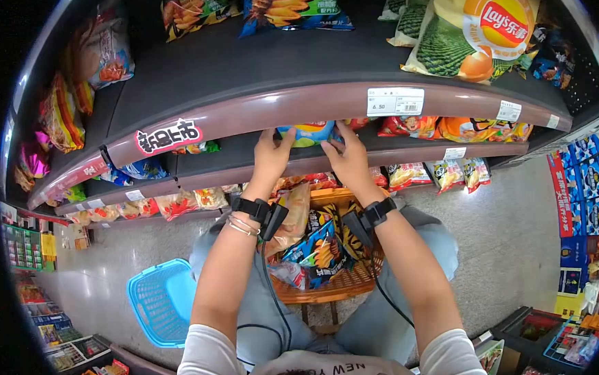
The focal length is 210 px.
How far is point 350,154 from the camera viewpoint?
1.141 feet

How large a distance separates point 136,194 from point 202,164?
26.2 centimetres

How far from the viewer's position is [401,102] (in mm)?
224

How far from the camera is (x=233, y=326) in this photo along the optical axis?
0.26 m

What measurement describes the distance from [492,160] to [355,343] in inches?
34.64

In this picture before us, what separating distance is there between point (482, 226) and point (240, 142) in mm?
1115

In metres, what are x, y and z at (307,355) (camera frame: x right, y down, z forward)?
(0.006, 0.305, 0.296)

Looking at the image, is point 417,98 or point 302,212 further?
point 302,212

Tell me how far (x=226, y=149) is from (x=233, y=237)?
0.27 metres

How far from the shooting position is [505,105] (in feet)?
0.67

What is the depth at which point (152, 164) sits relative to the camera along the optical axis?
17.47 inches

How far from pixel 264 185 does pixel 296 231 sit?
176 millimetres

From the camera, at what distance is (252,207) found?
327mm

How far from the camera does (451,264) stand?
30.9 cm

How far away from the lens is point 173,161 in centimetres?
48.6

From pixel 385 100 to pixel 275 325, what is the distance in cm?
43.7

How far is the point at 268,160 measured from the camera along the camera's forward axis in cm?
34.0

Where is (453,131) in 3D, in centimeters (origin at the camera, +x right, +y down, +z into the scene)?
(34.9, -13.2, 37.9)

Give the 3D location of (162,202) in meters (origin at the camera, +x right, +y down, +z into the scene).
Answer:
(-0.519, 0.053, 0.674)
